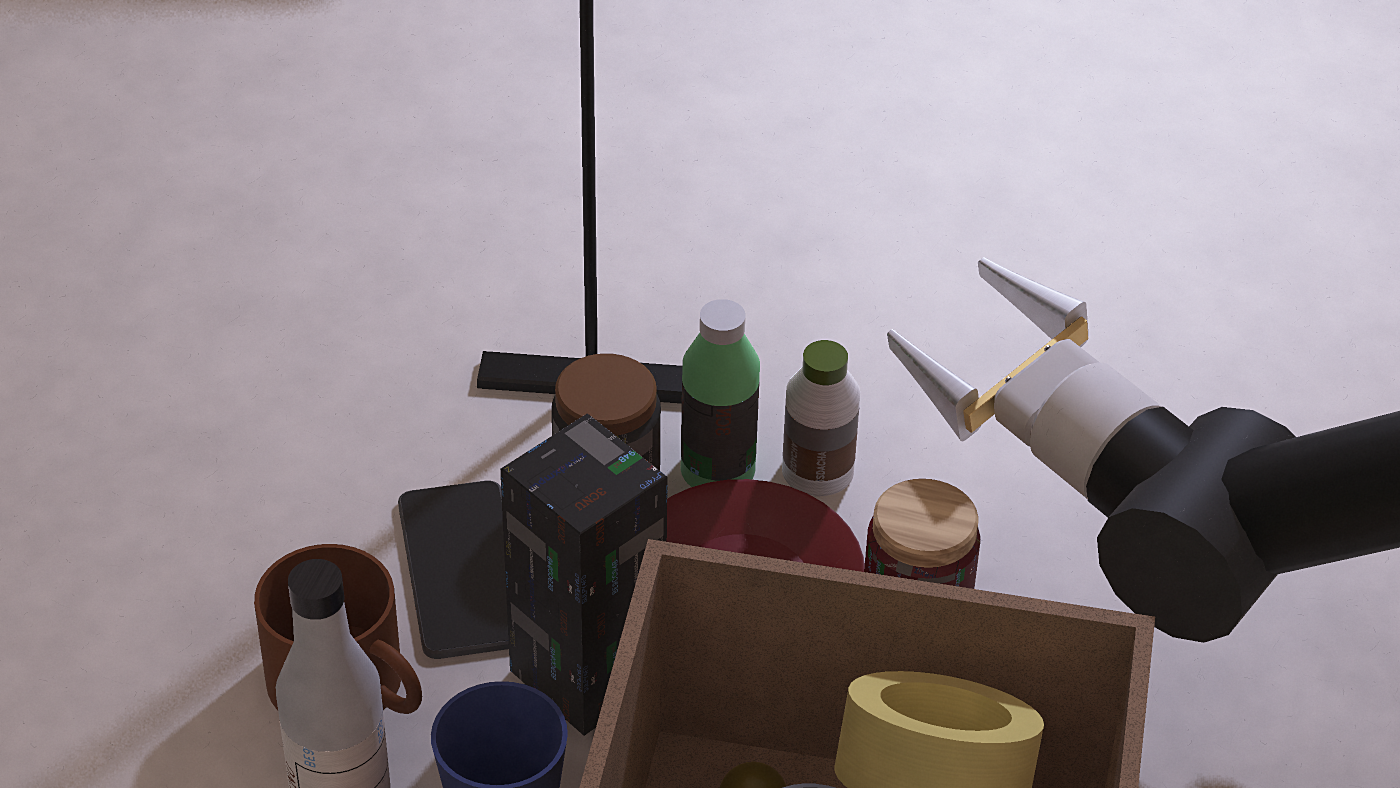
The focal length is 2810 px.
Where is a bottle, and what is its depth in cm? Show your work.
Position in the image: (719, 398)
Edge pixels: (682, 392), (758, 394)
Apparent size = sqrt((758 - 682)^2 + (394 - 392)^2) = 76 px
True size ≈ 5.1 cm
Distance from the camera = focal length * true size / apparent size = 2810 * 5.1 / 76 = 188.6 cm
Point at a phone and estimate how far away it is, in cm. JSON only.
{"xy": [457, 567], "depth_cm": 186.2}
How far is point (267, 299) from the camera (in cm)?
205.5
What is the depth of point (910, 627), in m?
1.660
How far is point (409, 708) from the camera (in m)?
1.745
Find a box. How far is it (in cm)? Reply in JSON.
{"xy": [575, 559], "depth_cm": 166.0}
